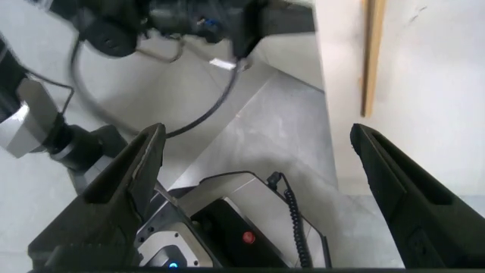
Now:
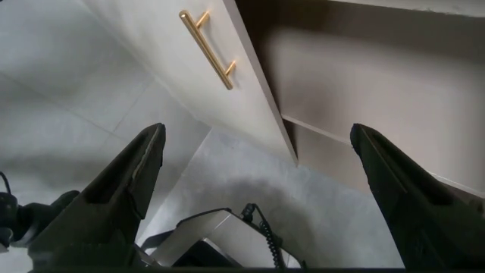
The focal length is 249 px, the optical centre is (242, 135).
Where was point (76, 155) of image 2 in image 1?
[166, 51]
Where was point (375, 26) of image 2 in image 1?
out of view
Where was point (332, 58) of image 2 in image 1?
out of view
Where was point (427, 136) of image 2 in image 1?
out of view
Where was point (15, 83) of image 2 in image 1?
out of view
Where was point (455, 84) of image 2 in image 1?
out of view
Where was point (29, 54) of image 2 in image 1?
out of view
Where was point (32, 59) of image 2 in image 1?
out of view
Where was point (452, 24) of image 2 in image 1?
out of view
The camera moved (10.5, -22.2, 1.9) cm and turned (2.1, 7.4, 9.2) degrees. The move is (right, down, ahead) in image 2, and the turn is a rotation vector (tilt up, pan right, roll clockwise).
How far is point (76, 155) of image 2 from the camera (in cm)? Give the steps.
In image 1: (166, 51)
Lens distortion: small
Without the rotation = (166, 51) rotated by (-2.1, -7.4, -9.2) degrees = (118, 73)
Disparity in y = 73 - 155 = -82 px
Pixels from centre = 73 - 135 = -62 px
Depth = (focal length · move down - pixels from centre · move ahead) / disparity = (249 · (-22.2) - (-62) · 1.9) / (-82) = (-5527.8 - (-117.8)) / (-82) = -5410 / (-82) = 66.0 cm
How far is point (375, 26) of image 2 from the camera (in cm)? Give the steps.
In image 1: out of view, so can't triangulate
Depth ≈ 53.2 cm
